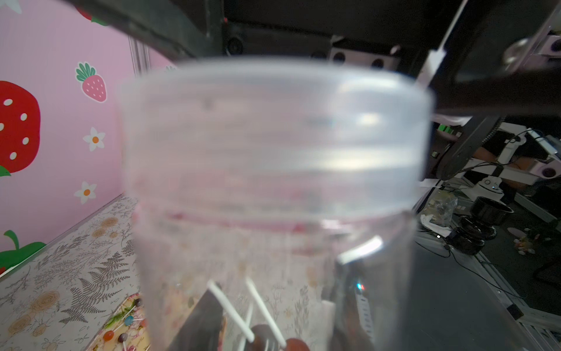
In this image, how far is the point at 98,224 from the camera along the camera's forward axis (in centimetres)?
57.1

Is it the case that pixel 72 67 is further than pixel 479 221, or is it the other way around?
pixel 479 221

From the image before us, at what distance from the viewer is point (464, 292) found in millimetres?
554

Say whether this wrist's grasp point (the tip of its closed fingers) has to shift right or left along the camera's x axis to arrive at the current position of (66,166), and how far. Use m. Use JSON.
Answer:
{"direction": "left", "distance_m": 0.537}

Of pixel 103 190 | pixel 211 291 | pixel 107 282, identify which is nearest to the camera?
pixel 211 291

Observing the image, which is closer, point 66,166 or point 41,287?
point 41,287

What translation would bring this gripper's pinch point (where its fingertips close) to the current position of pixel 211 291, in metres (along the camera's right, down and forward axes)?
(-0.091, 0.100, 0.193)

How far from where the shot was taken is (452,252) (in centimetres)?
67.5

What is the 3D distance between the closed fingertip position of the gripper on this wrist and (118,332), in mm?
461

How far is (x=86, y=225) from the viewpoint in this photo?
562mm

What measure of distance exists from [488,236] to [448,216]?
5.84 inches

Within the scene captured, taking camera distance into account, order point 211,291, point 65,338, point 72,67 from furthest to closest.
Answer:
point 72,67
point 65,338
point 211,291

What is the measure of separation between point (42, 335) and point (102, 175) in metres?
0.395

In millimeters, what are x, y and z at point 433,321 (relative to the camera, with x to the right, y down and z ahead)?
(391, 317, 477)

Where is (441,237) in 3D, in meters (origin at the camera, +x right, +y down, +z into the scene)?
(0.625, 0.194, 0.727)

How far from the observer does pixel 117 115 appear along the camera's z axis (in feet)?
2.048

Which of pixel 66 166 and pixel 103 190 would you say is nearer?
pixel 66 166

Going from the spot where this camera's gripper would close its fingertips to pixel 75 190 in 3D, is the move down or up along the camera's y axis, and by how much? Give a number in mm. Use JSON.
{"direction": "up", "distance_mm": 31}

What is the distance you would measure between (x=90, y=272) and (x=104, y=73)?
0.503 m

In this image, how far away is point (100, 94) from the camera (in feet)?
1.849

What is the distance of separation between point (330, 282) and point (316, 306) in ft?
0.132

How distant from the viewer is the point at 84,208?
56.6 cm

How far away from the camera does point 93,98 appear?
0.545 meters

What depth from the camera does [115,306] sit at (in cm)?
40.9

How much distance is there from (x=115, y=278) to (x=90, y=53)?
548 mm

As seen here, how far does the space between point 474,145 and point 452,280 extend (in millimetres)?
498

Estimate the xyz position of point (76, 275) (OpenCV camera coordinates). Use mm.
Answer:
(-451, 199, 448)
